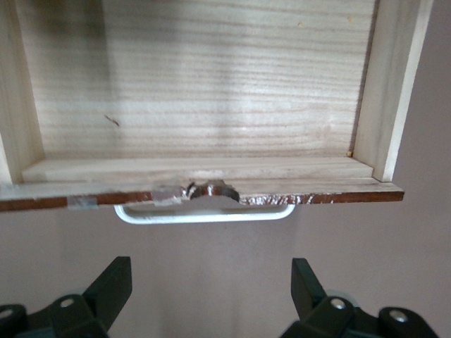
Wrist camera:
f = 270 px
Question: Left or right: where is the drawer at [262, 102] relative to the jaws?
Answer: Right

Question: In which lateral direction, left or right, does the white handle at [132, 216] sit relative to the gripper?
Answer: Left

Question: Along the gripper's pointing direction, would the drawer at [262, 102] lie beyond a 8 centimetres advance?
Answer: Yes

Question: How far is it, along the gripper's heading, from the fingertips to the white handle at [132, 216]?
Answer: 76 millimetres

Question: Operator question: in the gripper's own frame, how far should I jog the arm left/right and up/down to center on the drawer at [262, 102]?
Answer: Right 43 millimetres, up 119 millimetres

